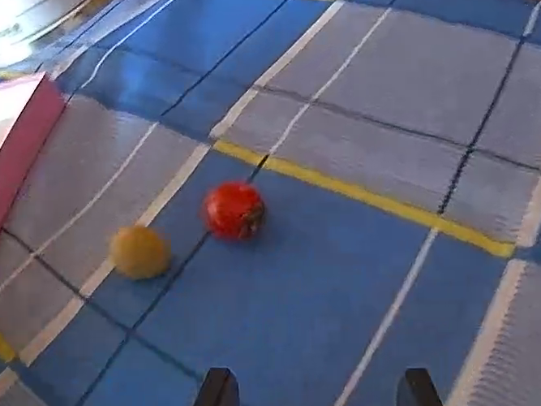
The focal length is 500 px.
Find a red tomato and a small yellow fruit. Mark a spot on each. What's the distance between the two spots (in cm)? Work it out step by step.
Red tomato: pixel (234, 206), depth ≈ 21.7 cm
Small yellow fruit: pixel (139, 254), depth ≈ 21.4 cm
Gap across the image ≈ 4.8 cm
Depth gap = 21.7 - 21.4 = 0.3 cm
Straight-line distance = √(gap across the image² + depth gap²) = √(4.8² + 0.3²) = 4.8 cm
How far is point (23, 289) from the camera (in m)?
0.222
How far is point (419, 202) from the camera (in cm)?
22.4
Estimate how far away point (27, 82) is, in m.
0.294
